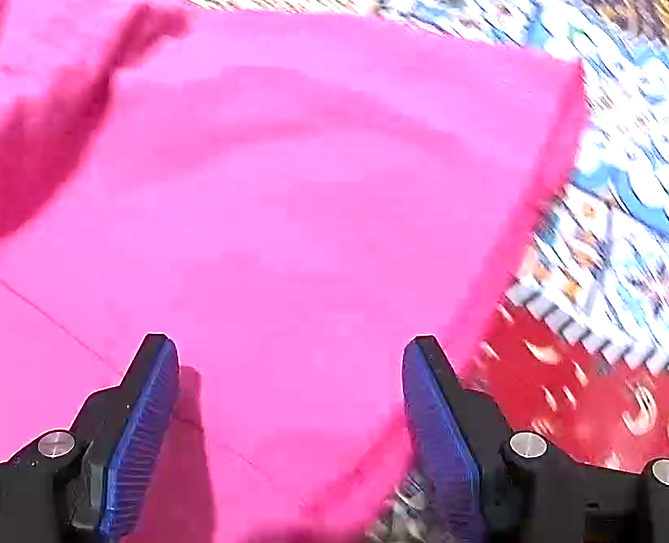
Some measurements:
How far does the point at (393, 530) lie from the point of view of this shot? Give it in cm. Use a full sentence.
The camera is separated from the point at (393, 530) by 13.4 centimetres.
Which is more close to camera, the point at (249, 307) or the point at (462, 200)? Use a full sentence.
Out of the point at (249, 307) and the point at (462, 200), closest to the camera is the point at (249, 307).
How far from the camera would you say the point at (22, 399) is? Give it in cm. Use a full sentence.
The depth of the point at (22, 399) is 12.4 centimetres.
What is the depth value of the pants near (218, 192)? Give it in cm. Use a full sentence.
The distance between the lens and the pants near (218, 192) is 17.1 centimetres.
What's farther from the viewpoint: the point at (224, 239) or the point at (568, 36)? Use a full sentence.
Of the pair the point at (224, 239) and the point at (568, 36), the one farther out is the point at (568, 36).
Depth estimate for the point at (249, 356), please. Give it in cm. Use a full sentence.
The depth of the point at (249, 356) is 14.2 centimetres.
